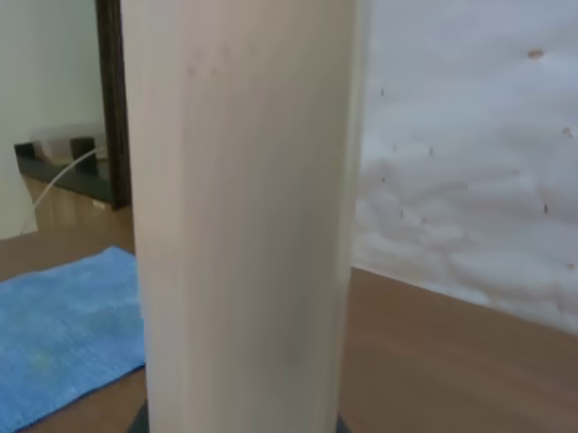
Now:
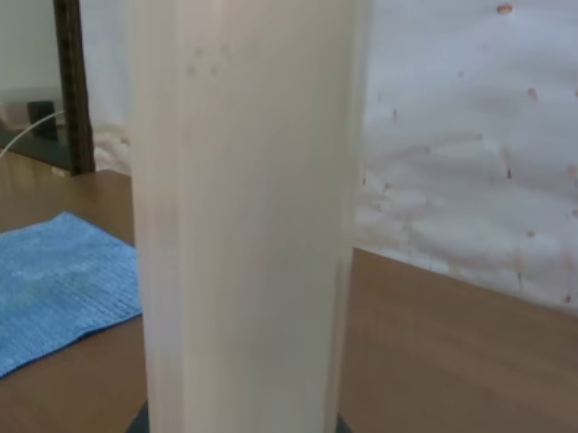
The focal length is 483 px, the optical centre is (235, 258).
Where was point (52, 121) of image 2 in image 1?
[93, 156]
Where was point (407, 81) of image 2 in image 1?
[442, 121]
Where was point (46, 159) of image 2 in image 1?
[88, 192]
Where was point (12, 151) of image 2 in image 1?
[56, 186]
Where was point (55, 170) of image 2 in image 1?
[96, 204]
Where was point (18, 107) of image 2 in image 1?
[61, 144]
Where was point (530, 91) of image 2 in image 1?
[564, 131]
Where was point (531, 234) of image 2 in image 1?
[571, 267]
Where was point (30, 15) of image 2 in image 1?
[73, 58]
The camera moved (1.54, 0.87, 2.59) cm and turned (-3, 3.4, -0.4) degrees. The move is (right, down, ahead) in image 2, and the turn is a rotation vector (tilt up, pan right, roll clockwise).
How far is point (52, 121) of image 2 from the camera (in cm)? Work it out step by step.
Match in image 1: (93, 156)
Lens distortion: small
Without the rotation = (93, 156) rotated by (3, -3.4, 0.4) degrees = (60, 126)
Parallax in x = 60 - 52 = 8 px, too small to triangulate
Depth ≈ 132.0 cm
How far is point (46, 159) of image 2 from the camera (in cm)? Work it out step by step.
Match in image 1: (88, 192)
Lens distortion: small
Without the rotation = (88, 192) rotated by (3, -3.4, 0.4) degrees = (55, 163)
Parallax in x = 55 - 46 = 9 px, too small to triangulate
Depth ≈ 114.4 cm
